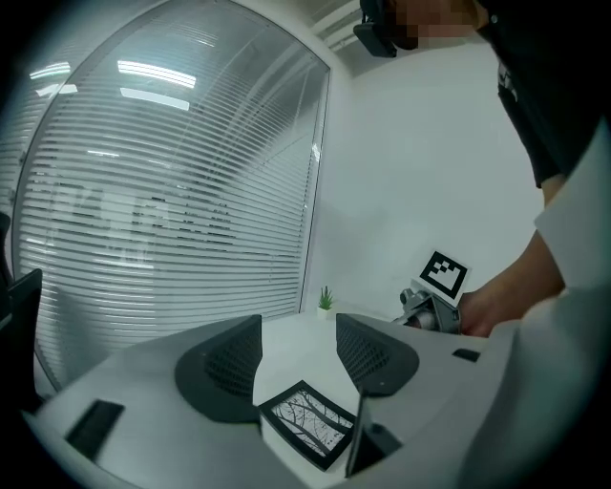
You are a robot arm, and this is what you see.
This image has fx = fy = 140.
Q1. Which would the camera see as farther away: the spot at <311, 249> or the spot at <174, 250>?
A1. The spot at <311, 249>.

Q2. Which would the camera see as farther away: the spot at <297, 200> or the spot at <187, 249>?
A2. The spot at <297, 200>.

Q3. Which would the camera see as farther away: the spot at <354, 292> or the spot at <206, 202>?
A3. The spot at <354, 292>.

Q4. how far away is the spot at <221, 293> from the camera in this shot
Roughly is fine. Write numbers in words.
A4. Four hundred three millimetres.

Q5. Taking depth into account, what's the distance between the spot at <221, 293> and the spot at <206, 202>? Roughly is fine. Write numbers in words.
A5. Two hundred seventy-nine millimetres.

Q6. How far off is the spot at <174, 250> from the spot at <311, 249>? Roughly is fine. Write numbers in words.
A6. Five hundred seventeen millimetres.

